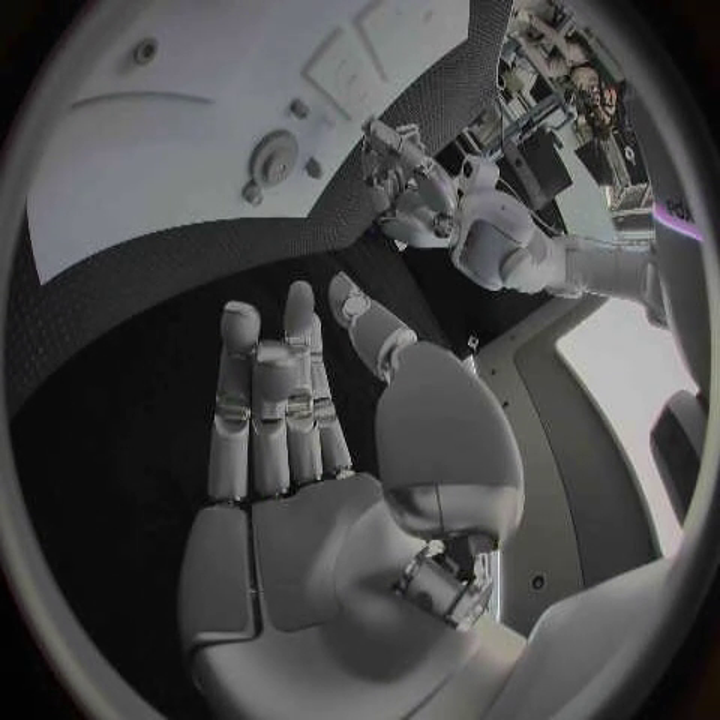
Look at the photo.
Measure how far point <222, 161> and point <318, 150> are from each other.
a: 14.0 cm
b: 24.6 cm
a
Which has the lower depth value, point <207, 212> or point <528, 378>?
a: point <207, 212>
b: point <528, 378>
a
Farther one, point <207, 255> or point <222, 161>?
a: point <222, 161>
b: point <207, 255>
b
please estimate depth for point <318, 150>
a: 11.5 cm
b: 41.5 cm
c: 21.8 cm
c
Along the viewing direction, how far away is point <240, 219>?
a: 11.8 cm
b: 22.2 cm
b
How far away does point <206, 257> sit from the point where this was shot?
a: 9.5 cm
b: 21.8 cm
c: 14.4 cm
b
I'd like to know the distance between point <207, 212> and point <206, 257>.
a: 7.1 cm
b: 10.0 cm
a
